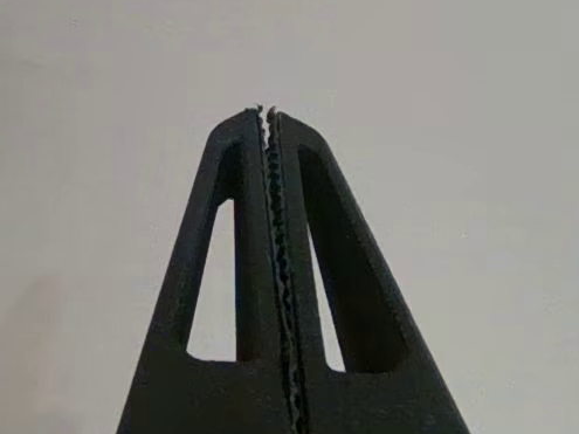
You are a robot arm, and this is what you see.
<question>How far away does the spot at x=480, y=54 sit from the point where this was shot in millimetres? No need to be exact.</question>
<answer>240</answer>
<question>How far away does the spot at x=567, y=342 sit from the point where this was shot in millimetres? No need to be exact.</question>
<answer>372</answer>
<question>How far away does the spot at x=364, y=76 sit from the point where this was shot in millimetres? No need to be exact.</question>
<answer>243</answer>
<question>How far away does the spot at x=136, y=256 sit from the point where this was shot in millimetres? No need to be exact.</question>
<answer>304</answer>
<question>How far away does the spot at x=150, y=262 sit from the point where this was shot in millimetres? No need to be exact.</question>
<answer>309</answer>
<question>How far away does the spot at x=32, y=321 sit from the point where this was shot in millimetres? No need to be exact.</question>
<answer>336</answer>
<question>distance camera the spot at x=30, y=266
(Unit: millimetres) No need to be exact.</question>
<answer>306</answer>
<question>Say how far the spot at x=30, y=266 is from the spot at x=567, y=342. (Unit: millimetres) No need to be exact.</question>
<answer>248</answer>
